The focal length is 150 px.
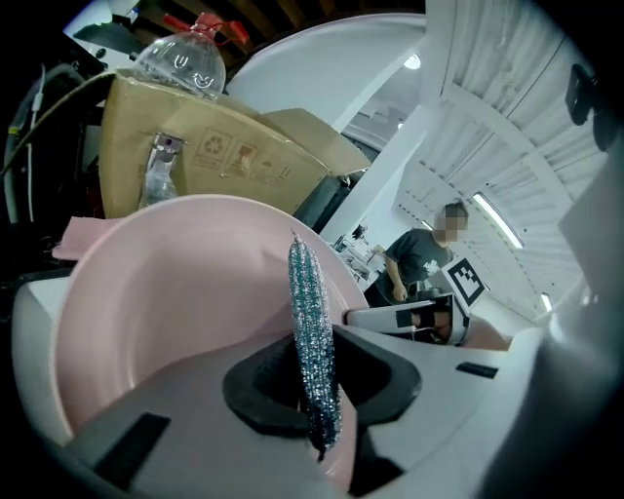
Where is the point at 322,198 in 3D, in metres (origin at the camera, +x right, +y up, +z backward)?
(0.070, 0.458, -1.213)

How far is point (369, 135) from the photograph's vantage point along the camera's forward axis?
3.711 metres

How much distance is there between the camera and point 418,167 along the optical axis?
2405mm

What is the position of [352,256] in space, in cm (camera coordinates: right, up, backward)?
(35.9, -4.7, -134.7)

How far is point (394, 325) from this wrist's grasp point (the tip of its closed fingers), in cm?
9.2

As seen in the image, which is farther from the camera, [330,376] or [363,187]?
[363,187]

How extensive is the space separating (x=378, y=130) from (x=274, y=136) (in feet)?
16.487

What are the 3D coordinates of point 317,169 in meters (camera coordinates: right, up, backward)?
(0.010, 0.249, -0.406)

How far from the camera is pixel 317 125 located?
0.586 m

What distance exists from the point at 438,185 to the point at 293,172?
3.562 metres

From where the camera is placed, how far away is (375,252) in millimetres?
4999

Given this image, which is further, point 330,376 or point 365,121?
point 365,121

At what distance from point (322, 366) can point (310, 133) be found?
762mm

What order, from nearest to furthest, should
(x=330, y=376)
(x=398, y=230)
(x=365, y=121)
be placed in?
(x=330, y=376)
(x=365, y=121)
(x=398, y=230)

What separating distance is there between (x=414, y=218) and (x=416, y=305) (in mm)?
5358

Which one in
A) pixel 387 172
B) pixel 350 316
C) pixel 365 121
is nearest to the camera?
pixel 350 316

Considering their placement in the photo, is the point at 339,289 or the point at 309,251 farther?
the point at 339,289

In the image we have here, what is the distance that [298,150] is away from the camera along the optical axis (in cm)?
31.2

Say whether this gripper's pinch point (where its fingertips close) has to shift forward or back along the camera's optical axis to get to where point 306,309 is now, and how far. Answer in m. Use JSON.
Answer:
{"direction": "back", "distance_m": 0.025}

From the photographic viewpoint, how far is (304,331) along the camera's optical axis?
79 millimetres

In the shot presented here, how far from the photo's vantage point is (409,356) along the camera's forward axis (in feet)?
0.169

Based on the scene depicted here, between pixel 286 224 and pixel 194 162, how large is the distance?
0.228 m

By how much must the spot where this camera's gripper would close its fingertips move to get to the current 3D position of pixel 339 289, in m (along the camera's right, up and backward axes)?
(0.024, 0.006, -0.067)

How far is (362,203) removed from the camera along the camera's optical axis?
1399 mm

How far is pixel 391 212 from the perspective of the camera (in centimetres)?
454.0

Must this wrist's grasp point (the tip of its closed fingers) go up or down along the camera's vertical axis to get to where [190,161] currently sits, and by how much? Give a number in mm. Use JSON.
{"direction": "up", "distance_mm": 208}

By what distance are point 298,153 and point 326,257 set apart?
11.55 inches
